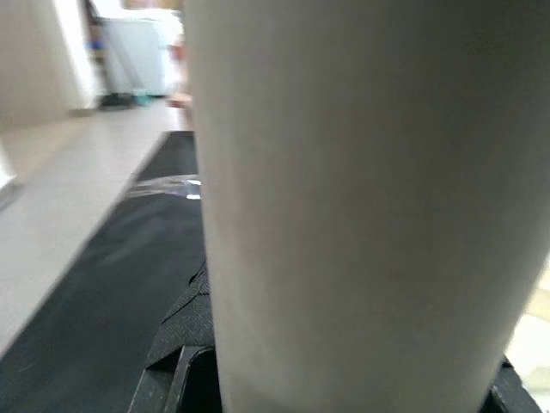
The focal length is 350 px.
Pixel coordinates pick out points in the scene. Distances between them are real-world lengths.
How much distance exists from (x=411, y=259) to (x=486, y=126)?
0.059 ft

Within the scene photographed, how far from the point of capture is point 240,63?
4.1 cm

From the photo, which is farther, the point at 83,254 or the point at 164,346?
the point at 83,254

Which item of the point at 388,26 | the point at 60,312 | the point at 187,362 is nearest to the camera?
the point at 388,26

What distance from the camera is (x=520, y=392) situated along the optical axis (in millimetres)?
62

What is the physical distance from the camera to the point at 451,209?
0.139ft

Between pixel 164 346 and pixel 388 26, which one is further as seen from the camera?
pixel 164 346

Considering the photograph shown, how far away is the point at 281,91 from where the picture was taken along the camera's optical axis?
0.040 meters

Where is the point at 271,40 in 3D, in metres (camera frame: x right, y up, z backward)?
(-0.001, 0.018, -0.038)

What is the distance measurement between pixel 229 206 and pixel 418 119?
2.7cm

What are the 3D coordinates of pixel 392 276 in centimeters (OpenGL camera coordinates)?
(1.5, -1.0, -4.6)

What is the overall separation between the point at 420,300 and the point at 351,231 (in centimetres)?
1.5

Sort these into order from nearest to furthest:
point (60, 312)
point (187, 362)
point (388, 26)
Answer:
point (388, 26) → point (187, 362) → point (60, 312)

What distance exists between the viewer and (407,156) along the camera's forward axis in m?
0.040

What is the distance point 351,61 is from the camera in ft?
0.123

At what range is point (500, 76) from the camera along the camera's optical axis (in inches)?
1.50

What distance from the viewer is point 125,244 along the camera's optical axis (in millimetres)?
346

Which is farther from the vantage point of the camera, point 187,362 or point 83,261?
point 83,261

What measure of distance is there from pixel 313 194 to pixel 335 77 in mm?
14

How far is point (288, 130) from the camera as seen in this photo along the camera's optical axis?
42mm

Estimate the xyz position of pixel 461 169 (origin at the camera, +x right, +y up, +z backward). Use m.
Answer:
(0.022, 0.004, -0.041)
